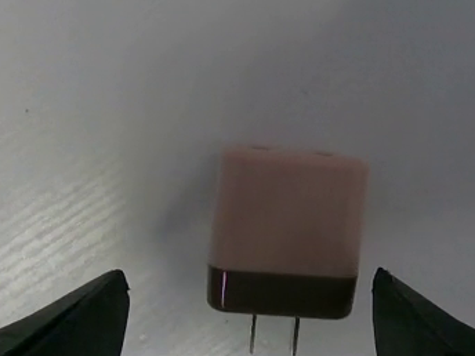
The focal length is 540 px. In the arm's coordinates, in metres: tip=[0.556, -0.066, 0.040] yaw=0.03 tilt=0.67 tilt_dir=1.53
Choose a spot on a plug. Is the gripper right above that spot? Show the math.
Plug: at (287, 221)
Going straight down, the gripper lands at: (246, 285)
Gap right in the image ≈ 0.011 m
Gap up in the image ≈ 0.020 m
Image right, in the arm's axes = (cos(yaw), sin(yaw)) = (cos(0.03), sin(0.03)) = (1.000, 0.030)
Image up, in the arm's axes = (-sin(yaw), cos(yaw)) = (-0.030, 1.000)
Move = gap right · image right + gap up · image up = 0.011 · (1.000, 0.030) + 0.020 · (-0.030, 1.000) = (0.010, 0.020) m
Target = tip + move = (0.556, -0.066) + (0.010, 0.020) = (0.566, -0.046) m
Distance to move = √(0.010² + 0.020²) = 0.022 m
Lined up (within 0.02 m)? 0.022 ≥ 0.02, so no
